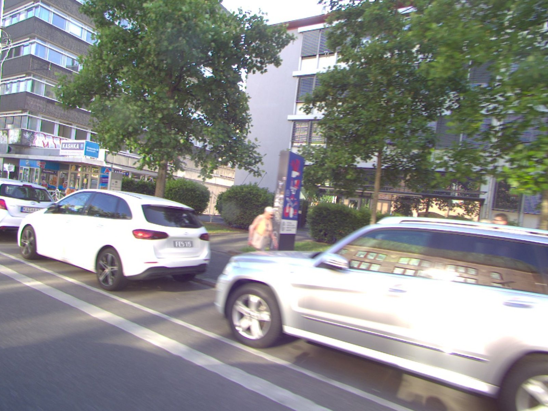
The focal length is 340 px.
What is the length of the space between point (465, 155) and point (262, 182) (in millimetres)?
19130

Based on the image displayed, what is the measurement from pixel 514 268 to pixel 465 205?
1642cm

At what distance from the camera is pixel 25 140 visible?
28.2 metres

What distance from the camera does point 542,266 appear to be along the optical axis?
114 inches

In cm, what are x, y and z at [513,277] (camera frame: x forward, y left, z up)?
(278, -196, -57)

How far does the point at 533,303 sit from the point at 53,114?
3576cm

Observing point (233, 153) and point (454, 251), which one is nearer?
point (454, 251)

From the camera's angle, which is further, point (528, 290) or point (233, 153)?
point (233, 153)

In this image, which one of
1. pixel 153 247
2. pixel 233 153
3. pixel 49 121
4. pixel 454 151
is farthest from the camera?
pixel 49 121

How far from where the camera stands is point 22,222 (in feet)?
22.5

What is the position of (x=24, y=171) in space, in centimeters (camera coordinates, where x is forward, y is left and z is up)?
(2613, 1940, 254)

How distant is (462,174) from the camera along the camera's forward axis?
859 cm

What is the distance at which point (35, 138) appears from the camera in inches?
1132

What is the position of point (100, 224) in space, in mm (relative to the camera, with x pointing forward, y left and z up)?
(5485, 2837, -295)

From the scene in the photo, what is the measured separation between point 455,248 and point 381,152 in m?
8.92

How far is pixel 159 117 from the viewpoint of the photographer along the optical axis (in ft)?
38.8

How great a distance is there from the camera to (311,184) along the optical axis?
40.7ft

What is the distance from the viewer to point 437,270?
10.1ft

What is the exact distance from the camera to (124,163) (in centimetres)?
2434

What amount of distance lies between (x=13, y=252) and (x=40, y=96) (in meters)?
28.4

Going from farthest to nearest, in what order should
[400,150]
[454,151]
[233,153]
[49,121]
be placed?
1. [49,121]
2. [233,153]
3. [400,150]
4. [454,151]

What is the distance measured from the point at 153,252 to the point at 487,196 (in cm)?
2026
